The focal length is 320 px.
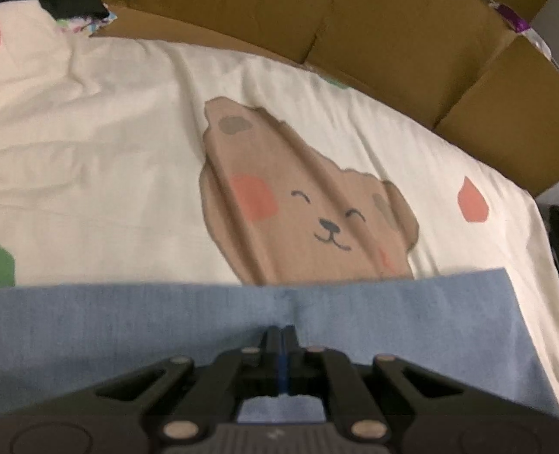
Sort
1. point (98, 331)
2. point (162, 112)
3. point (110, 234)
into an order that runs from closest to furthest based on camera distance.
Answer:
point (98, 331), point (110, 234), point (162, 112)

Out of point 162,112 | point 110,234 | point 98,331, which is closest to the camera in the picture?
point 98,331

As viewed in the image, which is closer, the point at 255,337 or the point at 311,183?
the point at 255,337

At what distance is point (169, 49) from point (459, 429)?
1.126ft

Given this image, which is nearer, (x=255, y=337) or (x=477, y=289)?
(x=255, y=337)

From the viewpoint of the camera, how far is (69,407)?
0.054m

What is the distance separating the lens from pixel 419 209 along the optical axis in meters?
0.268

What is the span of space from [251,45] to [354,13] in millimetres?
143

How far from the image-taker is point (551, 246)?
1.136 feet

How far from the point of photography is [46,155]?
0.172 meters

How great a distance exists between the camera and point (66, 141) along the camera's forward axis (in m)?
0.184

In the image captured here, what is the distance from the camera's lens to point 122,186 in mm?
183

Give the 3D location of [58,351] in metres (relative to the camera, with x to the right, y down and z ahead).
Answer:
(-0.085, 0.046, 0.094)

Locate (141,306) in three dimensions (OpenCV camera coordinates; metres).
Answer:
(-0.056, 0.031, 0.118)

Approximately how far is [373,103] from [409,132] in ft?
0.176

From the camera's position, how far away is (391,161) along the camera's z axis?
0.959 feet

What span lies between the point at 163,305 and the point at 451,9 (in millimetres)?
424

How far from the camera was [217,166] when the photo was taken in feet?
0.696

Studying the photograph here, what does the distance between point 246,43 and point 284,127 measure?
21.2 cm

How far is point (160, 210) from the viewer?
184 millimetres

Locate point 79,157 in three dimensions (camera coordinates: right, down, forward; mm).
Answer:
(-134, -50, 182)

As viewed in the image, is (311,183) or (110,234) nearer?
(110,234)

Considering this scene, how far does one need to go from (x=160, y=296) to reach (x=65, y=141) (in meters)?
0.148
